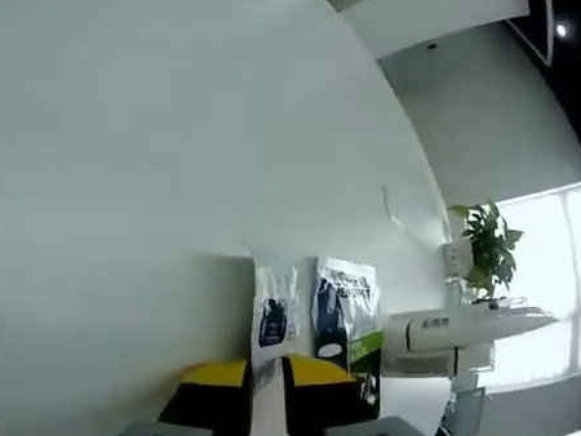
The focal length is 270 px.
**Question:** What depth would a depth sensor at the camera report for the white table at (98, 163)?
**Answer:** Its depth is about 3.3 in.

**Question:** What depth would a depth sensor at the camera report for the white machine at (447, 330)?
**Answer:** Its depth is about 7.9 in.

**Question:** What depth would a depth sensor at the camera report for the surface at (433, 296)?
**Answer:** Its depth is about 22.8 in.

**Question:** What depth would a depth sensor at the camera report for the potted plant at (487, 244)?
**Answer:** Its depth is about 34.7 in.

